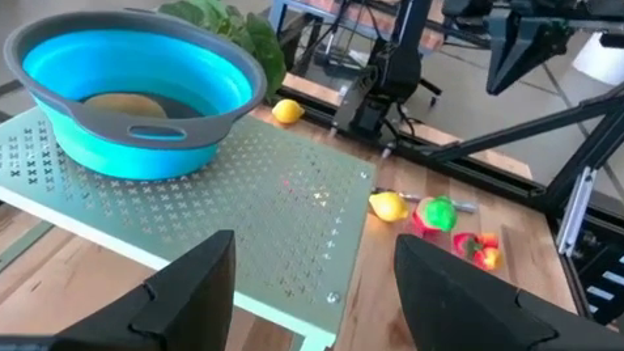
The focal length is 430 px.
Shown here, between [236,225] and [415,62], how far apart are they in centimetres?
51.7

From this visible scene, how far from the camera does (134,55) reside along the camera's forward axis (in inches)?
15.81

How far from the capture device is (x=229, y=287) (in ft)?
0.312

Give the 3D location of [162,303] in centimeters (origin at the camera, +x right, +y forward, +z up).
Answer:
(-2.4, 6.6, -2.1)

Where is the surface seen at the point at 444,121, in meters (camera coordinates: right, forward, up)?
(0.867, 2.899, 0.358)

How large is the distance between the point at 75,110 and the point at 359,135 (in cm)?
59.4

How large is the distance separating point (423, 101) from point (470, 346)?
3136mm

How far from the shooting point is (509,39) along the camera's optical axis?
451 millimetres

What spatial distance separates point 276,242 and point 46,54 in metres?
0.249

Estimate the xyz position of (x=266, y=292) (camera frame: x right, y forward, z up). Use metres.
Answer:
(-0.032, 0.286, -0.080)

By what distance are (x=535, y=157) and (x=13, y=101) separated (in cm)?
283.2

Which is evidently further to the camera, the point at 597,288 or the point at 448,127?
the point at 448,127

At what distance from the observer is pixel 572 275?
674 millimetres

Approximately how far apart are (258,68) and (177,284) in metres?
0.325

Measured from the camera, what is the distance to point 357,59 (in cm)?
292.6

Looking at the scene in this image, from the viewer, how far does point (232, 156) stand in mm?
400

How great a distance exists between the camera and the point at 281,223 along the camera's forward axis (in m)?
0.346

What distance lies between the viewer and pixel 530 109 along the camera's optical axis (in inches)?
138.75

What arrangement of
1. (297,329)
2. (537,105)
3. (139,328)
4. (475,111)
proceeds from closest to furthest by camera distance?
(139,328) < (297,329) < (475,111) < (537,105)

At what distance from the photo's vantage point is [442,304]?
83mm

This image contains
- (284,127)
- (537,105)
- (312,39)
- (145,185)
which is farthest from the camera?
(537,105)

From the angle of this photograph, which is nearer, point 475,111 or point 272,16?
point 272,16

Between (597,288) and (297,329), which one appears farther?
(597,288)
